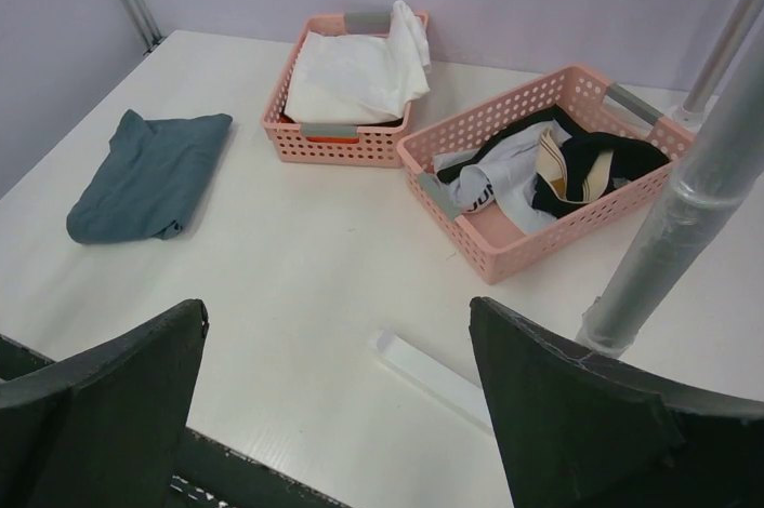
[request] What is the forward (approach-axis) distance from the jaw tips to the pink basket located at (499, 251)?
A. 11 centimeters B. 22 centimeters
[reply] B.
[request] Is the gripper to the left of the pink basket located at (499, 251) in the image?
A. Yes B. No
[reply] A.
